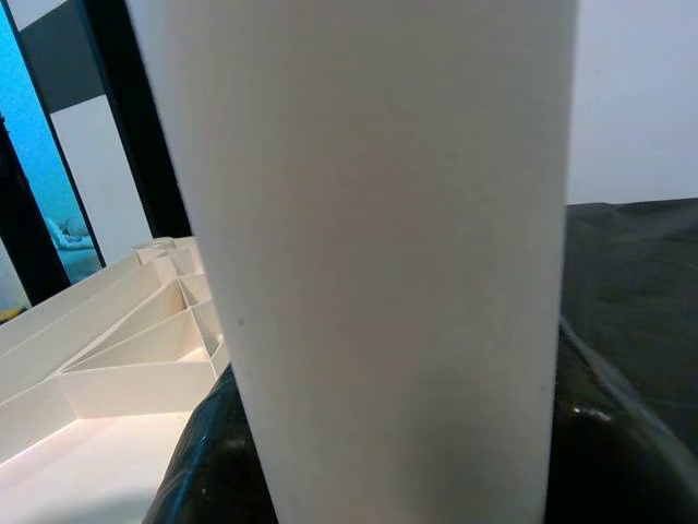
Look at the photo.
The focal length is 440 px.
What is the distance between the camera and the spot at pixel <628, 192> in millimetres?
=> About 567 millimetres
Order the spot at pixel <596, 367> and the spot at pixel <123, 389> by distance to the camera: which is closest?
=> The spot at pixel <596, 367>
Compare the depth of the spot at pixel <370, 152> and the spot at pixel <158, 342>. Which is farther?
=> The spot at pixel <158, 342>
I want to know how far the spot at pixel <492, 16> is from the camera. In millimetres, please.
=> About 43 millimetres
